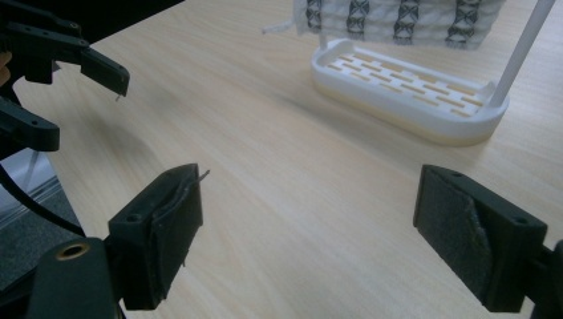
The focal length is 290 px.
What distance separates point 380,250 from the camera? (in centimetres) 17
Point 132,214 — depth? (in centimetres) 7
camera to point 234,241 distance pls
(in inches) 8
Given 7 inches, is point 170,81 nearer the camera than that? No.
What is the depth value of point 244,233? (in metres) 0.20
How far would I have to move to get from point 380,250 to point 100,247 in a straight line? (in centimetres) 16
